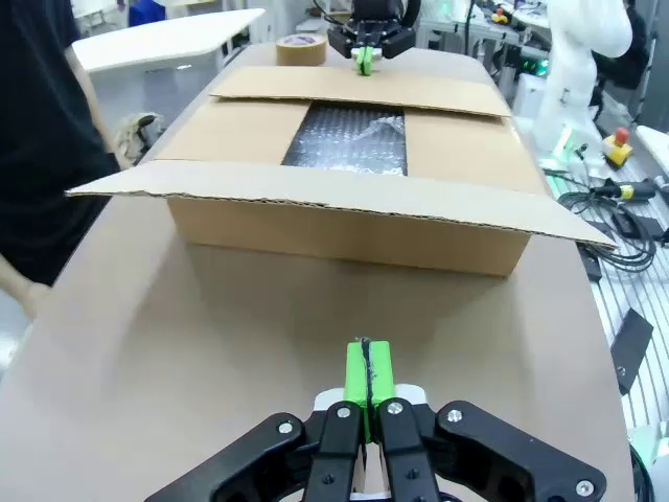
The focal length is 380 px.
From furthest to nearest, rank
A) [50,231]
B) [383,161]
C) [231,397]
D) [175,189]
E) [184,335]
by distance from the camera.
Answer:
[50,231] → [383,161] → [184,335] → [231,397] → [175,189]

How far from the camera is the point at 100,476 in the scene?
22.3cm

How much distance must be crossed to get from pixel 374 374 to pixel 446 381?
7.73 inches

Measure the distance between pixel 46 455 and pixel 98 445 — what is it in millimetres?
60

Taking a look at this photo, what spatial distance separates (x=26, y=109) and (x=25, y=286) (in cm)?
29.5

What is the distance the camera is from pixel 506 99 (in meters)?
2.131

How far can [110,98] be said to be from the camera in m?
2.753

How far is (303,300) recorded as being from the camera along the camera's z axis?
1.132 feet

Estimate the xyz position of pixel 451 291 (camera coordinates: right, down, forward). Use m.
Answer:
(0.115, 0.035, 0.352)

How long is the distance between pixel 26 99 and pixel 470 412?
25.24 inches

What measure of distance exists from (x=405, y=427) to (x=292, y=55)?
79.7cm

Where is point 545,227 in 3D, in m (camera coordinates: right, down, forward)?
(0.126, -0.016, 0.198)

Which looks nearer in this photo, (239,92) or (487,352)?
(487,352)

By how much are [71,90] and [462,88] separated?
0.630m

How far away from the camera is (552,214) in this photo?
0.749 ft

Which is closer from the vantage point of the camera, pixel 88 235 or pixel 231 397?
pixel 231 397

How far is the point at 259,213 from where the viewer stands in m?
0.344

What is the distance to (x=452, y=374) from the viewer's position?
29.3cm

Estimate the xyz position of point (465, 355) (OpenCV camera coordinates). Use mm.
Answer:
(116, 86, 305)

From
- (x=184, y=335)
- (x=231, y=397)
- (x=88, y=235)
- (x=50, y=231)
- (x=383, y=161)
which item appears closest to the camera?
(x=231, y=397)

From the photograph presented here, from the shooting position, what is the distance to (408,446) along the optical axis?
86mm

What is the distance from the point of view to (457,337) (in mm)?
318

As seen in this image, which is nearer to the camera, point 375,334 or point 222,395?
point 222,395
